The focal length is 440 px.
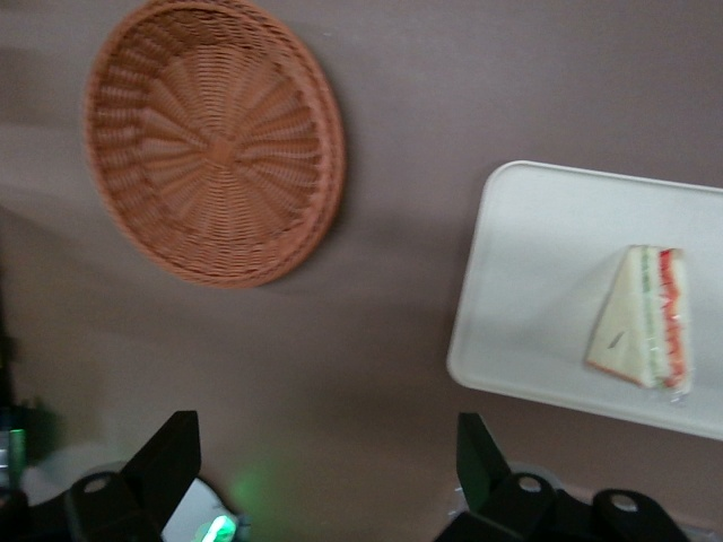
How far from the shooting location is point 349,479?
61.8cm

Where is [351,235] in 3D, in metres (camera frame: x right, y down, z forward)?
(-0.014, -0.047, 0.502)

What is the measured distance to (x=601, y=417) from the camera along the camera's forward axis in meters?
0.513

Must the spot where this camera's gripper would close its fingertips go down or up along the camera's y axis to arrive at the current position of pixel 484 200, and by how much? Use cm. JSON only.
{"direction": "up", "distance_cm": 13.3}

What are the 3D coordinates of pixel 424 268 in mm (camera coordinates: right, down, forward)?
(68, -10, 498)

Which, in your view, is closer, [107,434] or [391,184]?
[391,184]

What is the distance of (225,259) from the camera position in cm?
51.2

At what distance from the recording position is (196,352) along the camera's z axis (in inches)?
23.63

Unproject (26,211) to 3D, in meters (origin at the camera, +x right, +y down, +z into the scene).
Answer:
(-0.451, -0.087, 0.581)

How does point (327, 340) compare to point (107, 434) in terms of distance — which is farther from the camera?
point (107, 434)

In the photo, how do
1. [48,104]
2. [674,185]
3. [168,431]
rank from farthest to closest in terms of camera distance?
[48,104]
[674,185]
[168,431]

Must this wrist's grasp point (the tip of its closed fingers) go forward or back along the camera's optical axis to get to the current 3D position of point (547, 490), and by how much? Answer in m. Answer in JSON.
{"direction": "back", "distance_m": 0.062}

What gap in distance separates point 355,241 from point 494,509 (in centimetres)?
42.1

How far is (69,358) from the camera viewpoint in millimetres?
649

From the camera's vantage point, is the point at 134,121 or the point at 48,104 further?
the point at 48,104

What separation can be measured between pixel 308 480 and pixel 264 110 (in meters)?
0.503

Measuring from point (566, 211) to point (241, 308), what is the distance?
398mm

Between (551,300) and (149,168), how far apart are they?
0.484 meters

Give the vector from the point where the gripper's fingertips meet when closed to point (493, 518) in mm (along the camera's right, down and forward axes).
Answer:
(38, -3, -75)

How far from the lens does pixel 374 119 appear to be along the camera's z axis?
0.457m

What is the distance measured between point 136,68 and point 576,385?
0.599 m

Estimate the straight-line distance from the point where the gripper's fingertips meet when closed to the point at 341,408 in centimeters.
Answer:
43.6

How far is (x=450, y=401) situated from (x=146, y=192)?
44.7cm

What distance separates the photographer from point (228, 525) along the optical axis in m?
0.675

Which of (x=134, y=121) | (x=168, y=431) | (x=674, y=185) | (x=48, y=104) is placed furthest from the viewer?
(x=48, y=104)

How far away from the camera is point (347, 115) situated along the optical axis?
1.511ft

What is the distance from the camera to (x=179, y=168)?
1.661ft
